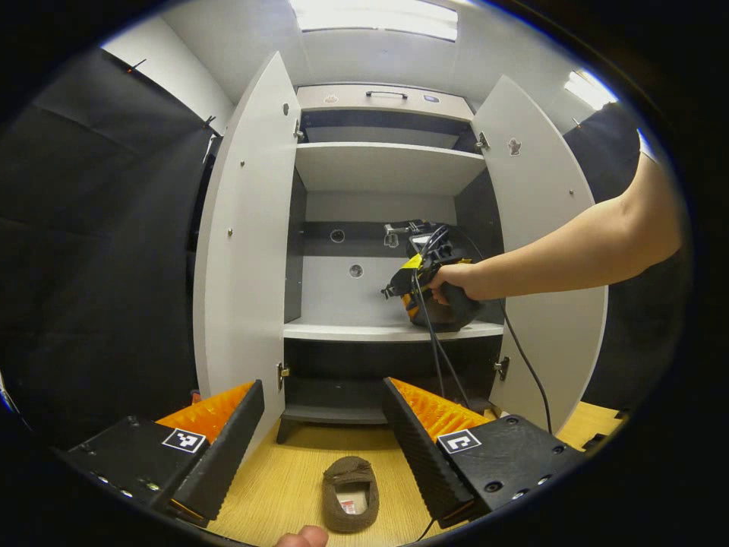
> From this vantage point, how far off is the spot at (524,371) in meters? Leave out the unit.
0.372
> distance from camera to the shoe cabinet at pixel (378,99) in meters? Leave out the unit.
0.534
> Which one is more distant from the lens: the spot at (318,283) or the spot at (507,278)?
spot at (318,283)
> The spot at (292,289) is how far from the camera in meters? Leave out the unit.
0.567
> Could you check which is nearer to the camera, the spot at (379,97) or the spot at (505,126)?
spot at (505,126)
